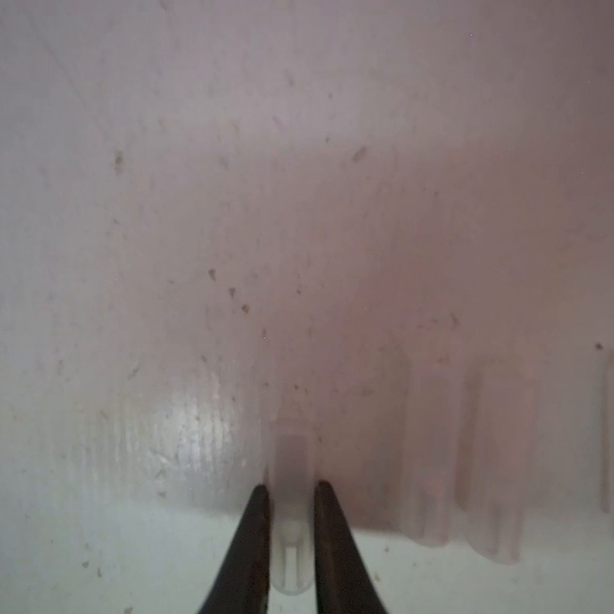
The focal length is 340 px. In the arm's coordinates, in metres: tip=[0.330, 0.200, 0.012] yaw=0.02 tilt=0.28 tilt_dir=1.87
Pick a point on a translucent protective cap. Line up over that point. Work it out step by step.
Translucent protective cap: pixel (292, 466)
Where the gripper would land: (298, 501)
Gap right in the picture ≈ -0.001 m
Gap up in the picture ≈ 0.010 m
Picture right, in the arm's axes = (cos(yaw), sin(yaw)) = (cos(0.02), sin(0.02)) = (1.000, 0.020)
Picture up, in the arm's axes = (-sin(yaw), cos(yaw)) = (-0.020, 1.000)
Move = gap right × picture right + gap up × picture up = -0.001 × (1.000, 0.020) + 0.010 × (-0.020, 1.000) = (-0.001, 0.010) m
Goal = tip + move = (0.330, 0.200) + (-0.001, 0.010) = (0.329, 0.210) m
Distance to move = √((-0.001)² + 0.010²) = 0.010 m
Lined up already (within 0.02 m)? 0.010 < 0.02, so yes
